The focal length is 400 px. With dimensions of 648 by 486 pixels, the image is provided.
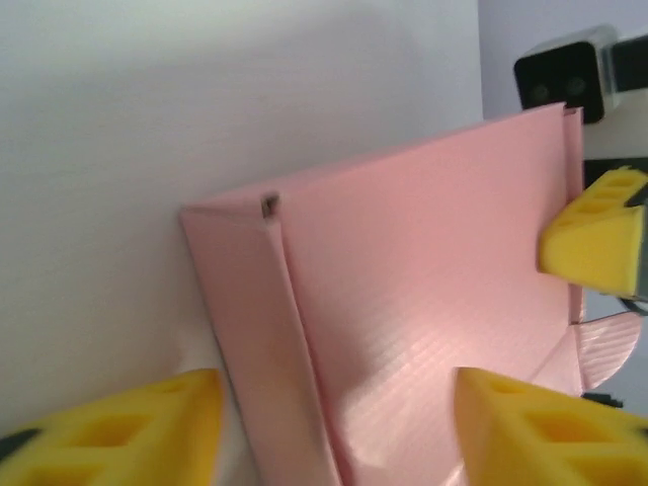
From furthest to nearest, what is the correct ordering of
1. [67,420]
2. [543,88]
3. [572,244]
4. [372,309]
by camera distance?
1. [543,88]
2. [572,244]
3. [372,309]
4. [67,420]

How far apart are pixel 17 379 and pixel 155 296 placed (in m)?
0.030

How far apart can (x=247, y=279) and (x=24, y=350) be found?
0.041 m

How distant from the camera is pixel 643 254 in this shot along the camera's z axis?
0.134m

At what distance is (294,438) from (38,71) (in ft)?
0.308

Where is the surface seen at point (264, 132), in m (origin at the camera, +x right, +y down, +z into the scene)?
(-0.018, -0.036, 0.129)

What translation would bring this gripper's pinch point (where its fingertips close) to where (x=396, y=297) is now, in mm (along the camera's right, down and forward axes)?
(17, -21, 5)

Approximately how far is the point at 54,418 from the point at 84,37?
0.072 metres

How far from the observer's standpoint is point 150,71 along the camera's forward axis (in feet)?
0.299

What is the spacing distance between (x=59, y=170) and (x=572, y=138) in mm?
177

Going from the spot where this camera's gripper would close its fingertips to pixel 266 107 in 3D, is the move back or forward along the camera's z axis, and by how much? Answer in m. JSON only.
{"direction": "forward", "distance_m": 0.037}

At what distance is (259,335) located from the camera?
9.0cm

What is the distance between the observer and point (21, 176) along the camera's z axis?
68 mm

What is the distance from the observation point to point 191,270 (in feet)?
0.335

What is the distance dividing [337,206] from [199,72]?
0.055 metres

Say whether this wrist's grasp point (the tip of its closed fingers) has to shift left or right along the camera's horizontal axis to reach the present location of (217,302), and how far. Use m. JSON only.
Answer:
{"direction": "left", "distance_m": 0.028}

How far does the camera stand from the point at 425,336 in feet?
0.350

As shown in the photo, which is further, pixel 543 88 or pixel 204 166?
pixel 543 88

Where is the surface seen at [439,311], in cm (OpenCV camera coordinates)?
(3.3, 1.9, 11.1)

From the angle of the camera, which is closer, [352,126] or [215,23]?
[215,23]

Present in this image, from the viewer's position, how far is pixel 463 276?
11.8 centimetres

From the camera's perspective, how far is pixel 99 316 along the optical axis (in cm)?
8.1

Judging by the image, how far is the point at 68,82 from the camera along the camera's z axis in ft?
0.247

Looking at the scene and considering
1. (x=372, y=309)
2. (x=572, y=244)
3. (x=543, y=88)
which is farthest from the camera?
(x=543, y=88)

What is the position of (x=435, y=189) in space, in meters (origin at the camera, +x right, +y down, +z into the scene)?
(0.031, -0.014, 0.107)

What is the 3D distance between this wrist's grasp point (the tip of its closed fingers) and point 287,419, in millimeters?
13

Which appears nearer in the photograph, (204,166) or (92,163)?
(92,163)
